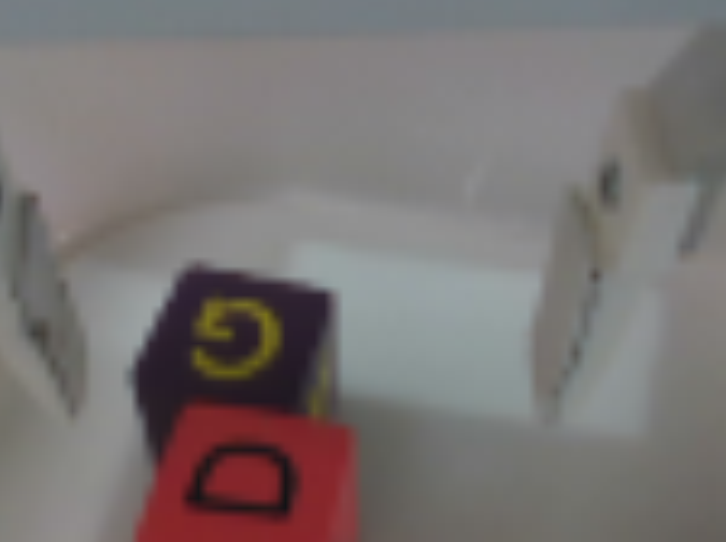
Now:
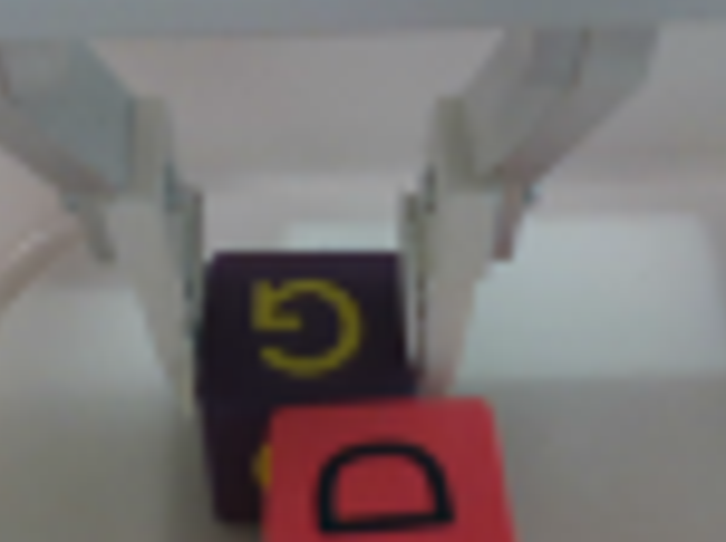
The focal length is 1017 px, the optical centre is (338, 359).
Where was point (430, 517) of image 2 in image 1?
[272, 509]
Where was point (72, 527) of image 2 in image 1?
[46, 461]
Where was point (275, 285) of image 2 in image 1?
[225, 301]
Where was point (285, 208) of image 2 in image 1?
[296, 226]
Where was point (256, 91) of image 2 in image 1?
[284, 125]
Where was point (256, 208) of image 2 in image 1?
[272, 222]
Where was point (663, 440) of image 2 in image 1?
[545, 485]
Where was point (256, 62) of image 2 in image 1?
[285, 102]
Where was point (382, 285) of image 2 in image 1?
[307, 316]
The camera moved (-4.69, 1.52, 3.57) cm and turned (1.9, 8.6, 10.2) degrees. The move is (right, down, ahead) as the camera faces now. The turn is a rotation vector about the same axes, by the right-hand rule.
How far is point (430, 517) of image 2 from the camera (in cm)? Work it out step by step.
In image 1: (272, 509)
Lens distortion: small
Without the rotation = (272, 509) rotated by (-1.9, -8.6, -10.2) degrees = (148, 570)
Disparity in x = 148 − 430 = -282 px
Pixels from centre = 148 − 338 = -190 px
Depth = (focal length × move right − pixels from centre × move ahead) ÷ disparity = (1017 × (-4.69) − (-190) × 3.57) ÷ (-282) = (-4769.73 − (-678.3)) ÷ (-282) = -4091.43 ÷ (-282) = 14.5 cm
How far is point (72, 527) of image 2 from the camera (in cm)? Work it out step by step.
In image 1: (46, 461)
Lens distortion: small
Without the rotation = (46, 461) rotated by (-1.9, -8.6, -10.2) degrees = (-101, 569)
Disparity in x = -101 − 72 = -173 px
Pixels from centre = -101 − 338 = -439 px
Depth = (focal length × move right − pixels from centre × move ahead) ÷ disparity = (1017 × (-4.69) − (-439) × 3.57) ÷ (-173) = (-4769.73 − (-1567.23)) ÷ (-173) = -3202.5 ÷ (-173) = 18.5 cm
